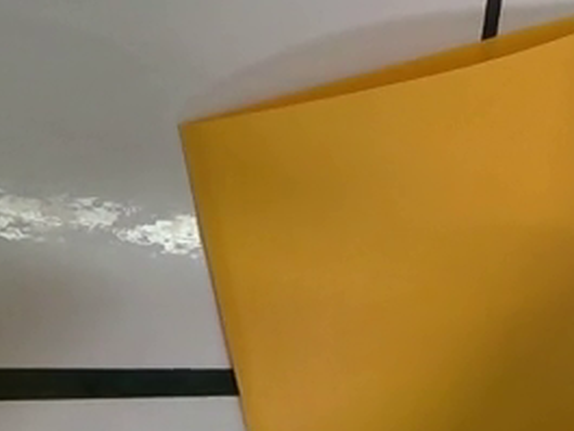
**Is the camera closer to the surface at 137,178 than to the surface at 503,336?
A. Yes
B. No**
A

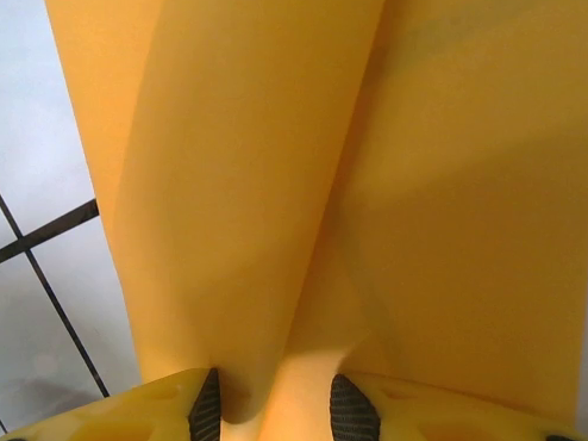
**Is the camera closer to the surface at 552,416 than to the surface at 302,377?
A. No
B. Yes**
B

